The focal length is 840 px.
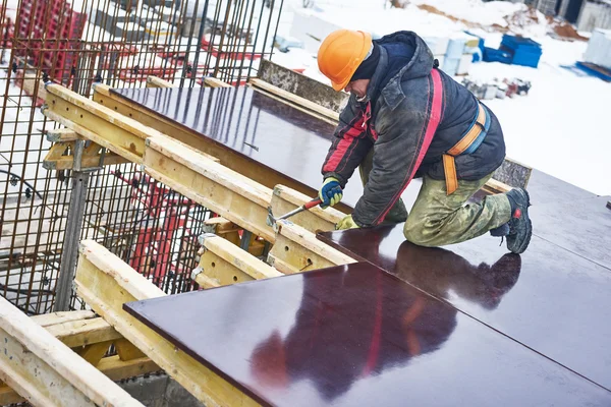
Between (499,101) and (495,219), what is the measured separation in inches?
665

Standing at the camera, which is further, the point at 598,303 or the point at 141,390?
the point at 141,390

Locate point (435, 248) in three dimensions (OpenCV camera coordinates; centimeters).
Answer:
(79, 28, 512)

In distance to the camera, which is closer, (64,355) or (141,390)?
(64,355)

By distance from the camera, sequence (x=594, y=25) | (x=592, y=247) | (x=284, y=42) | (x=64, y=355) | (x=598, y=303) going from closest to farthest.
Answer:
(x=64, y=355)
(x=598, y=303)
(x=592, y=247)
(x=284, y=42)
(x=594, y=25)

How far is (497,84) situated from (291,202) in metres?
17.5

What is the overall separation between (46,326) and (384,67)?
236 cm

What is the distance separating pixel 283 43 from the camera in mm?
20844

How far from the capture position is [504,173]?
737 centimetres

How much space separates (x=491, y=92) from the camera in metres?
21.2

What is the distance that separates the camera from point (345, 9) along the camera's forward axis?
28453 millimetres

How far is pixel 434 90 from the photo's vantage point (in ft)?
15.4

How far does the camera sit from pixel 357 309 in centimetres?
405

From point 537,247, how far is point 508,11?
94.5 feet

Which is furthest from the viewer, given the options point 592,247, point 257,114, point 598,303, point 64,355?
point 257,114

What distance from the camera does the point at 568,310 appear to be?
463cm

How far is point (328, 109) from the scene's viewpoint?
26.3ft

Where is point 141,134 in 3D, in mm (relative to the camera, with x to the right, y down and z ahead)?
(-1165, -487, 5926)

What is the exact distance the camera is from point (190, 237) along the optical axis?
8820 millimetres

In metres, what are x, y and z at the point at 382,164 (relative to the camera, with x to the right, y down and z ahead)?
(0.43, -0.22, 4.70)

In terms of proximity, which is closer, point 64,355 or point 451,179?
point 64,355

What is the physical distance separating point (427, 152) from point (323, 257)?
904 mm

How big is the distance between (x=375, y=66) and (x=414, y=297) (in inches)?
50.6
